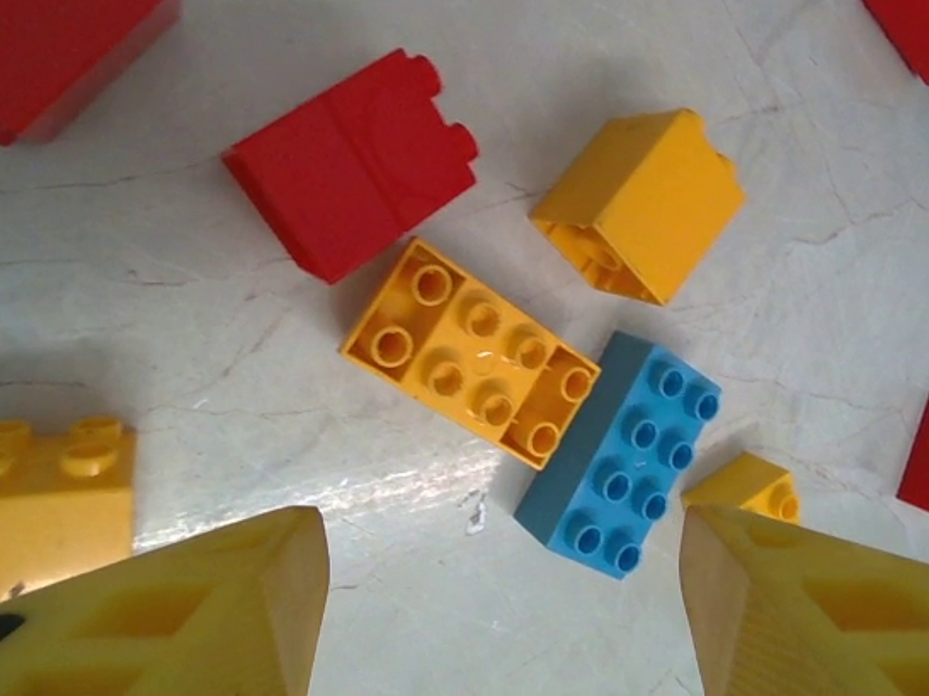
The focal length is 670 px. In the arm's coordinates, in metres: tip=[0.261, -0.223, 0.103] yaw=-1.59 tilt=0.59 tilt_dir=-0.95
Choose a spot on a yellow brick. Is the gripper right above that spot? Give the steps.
Yellow brick: pixel (645, 201)
Spot straight below the gripper: (340, 397)
Error right in the image ~ 0.066 m
Error up in the image ~ 0.048 m
Image right, in the arm's axes = (cos(yaw), sin(yaw)) = (cos(-1.59), sin(-1.59)) = (-0.019, -1.000)
Image up, in the arm's axes = (-sin(yaw), cos(yaw)) = (1.000, -0.019)
Move = error right * image right + error up * image up = 0.066 * (-0.019, -1.000) + 0.048 * (1.000, -0.019) = (0.047, -0.067) m
Target = tip + move = (0.261, -0.223) + (0.047, -0.067) = (0.308, -0.290) m
Length of the move = sqrt(0.047**2 + (-0.067)**2) = 0.082 m
Lined up (within 0.02 m)? 0.082 >= 0.02, so no
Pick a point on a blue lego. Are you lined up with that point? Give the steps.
Blue lego: pixel (596, 501)
Spot straight below the gripper: (340, 397)
Error right in the image ~ 0.065 m
Error up in the image ~ -0.034 m
Image right, in the arm's axes = (cos(yaw), sin(yaw)) = (cos(-1.59), sin(-1.59)) = (-0.019, -1.000)
Image up, in the arm's axes = (-sin(yaw), cos(yaw)) = (1.000, -0.019)
Move = error right * image right + error up * image up = 0.065 * (-0.019, -1.000) + (-0.034) * (1.000, -0.019) = (-0.035, -0.064) m
Target = tip + move = (0.261, -0.223) + (-0.035, -0.064) = (0.226, -0.287) m
Length of the move = sqrt((-0.035)**2 + (-0.064)**2) = 0.073 m
Lined up (within 0.02 m)? 0.073 >= 0.02, so no
